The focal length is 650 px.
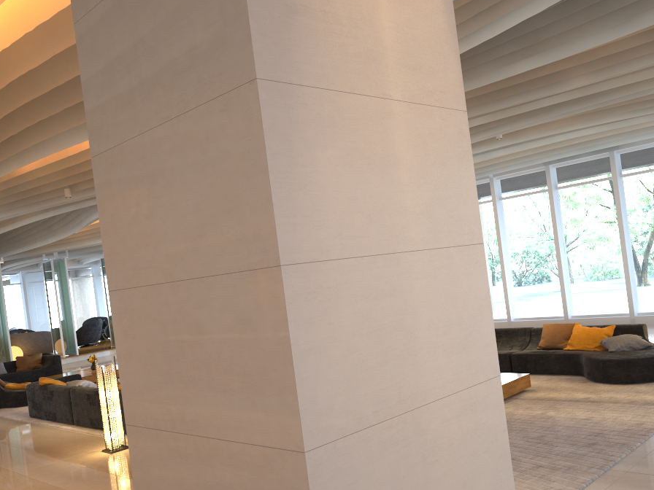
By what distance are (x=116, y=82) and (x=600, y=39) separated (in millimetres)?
4437

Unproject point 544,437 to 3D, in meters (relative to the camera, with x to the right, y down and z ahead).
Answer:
(2.06, 1.83, 6.00)

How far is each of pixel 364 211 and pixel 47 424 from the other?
31.3ft

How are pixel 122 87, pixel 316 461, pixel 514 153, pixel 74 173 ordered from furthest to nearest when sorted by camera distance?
pixel 514 153, pixel 74 173, pixel 122 87, pixel 316 461

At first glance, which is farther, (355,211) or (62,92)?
(62,92)

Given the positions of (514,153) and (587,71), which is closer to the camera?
(587,71)

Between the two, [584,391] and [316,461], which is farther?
[584,391]

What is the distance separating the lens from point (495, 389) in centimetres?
295

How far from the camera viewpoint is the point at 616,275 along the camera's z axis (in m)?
13.0

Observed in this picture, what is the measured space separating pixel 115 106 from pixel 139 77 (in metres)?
0.24

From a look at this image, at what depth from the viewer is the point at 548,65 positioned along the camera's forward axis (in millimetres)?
7014

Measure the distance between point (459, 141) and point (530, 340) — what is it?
7494 mm

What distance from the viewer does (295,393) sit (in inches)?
83.9

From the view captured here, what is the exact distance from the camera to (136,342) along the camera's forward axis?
288cm

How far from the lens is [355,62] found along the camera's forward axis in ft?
8.30

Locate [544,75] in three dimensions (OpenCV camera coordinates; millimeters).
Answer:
(2406, -1872, 7150)

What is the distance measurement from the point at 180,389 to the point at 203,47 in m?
1.34

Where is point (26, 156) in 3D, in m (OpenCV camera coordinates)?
(-3.44, -1.01, 7.60)

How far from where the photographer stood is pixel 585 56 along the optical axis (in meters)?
6.74

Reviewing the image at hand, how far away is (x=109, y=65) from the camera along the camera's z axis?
2.88 meters

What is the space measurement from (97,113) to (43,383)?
8939 mm

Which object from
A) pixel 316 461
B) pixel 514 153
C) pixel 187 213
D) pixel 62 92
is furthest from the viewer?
pixel 514 153

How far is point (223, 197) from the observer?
235 cm
